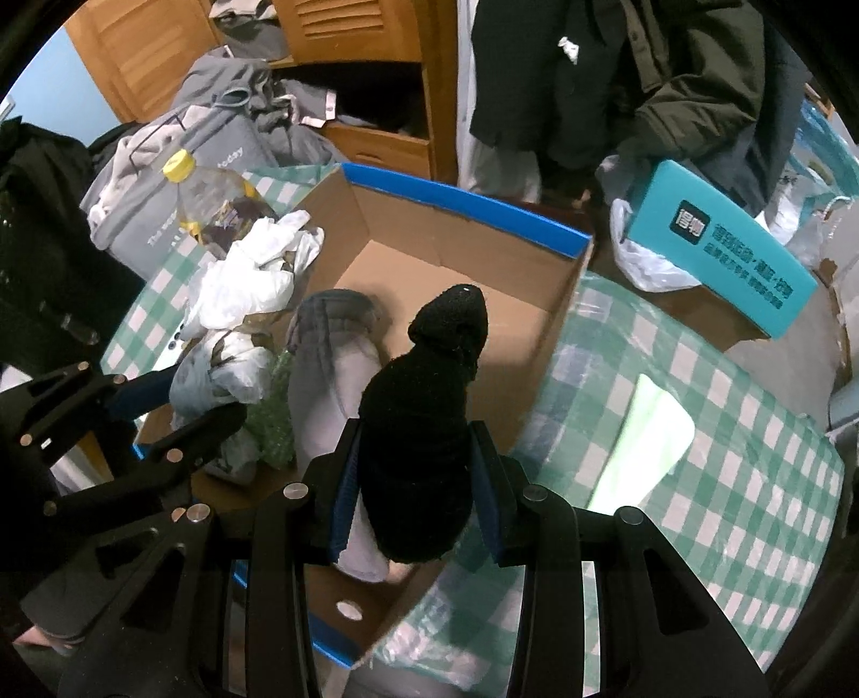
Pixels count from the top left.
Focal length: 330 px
the black sock is the destination; in depth from the camera, the grey cloth roll goes closer
from the camera's view, the pale green cloth @ column 645, row 430 is, relative to the black sock, on the right.
With respect to the grey cloth roll, the pale green cloth @ column 645, row 430 is positioned to the right in the frame.
toward the black sock, the camera-relative depth direction for the pale green cloth @ column 645, row 430: closer
